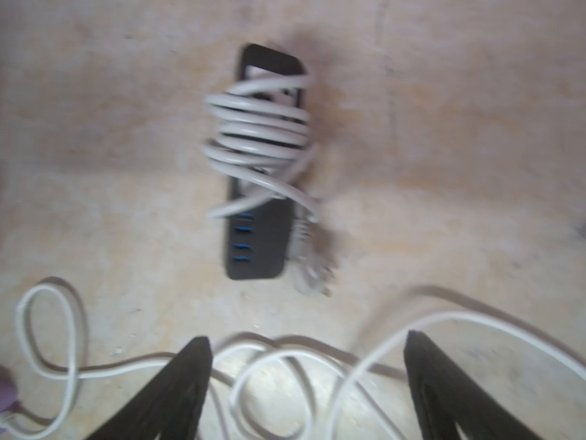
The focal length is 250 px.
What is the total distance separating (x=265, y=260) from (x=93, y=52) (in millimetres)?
327

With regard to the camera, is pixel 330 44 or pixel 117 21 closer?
pixel 330 44

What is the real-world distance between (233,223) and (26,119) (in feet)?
1.146

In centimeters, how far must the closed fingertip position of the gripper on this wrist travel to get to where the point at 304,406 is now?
16.4

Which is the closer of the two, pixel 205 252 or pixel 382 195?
pixel 382 195

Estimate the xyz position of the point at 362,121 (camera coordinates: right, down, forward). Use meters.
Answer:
(0.063, -0.083, 0.219)

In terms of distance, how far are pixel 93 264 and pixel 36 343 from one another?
11.6cm

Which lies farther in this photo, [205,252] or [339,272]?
[205,252]

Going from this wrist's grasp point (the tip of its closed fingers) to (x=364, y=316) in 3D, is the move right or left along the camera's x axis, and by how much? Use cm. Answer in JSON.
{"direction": "right", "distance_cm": 5.7}

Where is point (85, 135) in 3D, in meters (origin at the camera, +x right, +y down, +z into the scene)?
(-0.246, -0.093, 0.304)

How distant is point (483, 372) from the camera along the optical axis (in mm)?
186

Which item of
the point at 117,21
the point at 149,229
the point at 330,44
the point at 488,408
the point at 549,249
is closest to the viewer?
the point at 488,408

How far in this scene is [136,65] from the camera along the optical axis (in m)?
0.289

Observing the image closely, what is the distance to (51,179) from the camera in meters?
0.314

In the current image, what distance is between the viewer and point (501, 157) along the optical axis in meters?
0.189

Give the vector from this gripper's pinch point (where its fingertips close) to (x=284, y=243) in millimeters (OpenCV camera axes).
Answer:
(-12, -32, 106)

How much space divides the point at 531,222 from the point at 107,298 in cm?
40.9

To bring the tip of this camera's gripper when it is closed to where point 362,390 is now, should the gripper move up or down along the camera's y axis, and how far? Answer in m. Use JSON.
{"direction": "down", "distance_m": 0.086}

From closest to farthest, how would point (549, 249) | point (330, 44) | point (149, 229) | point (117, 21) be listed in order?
point (549, 249) < point (330, 44) < point (149, 229) < point (117, 21)

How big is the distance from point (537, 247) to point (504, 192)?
1.79 inches

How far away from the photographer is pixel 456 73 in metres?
0.200

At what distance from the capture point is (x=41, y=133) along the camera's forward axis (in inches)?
12.68

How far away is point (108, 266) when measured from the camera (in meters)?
0.285

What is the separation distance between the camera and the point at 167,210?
0.268 m

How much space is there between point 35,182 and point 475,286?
490mm

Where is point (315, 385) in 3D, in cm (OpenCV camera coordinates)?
(2.1, 13.6, 22.0)

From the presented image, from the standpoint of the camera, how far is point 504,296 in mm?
184
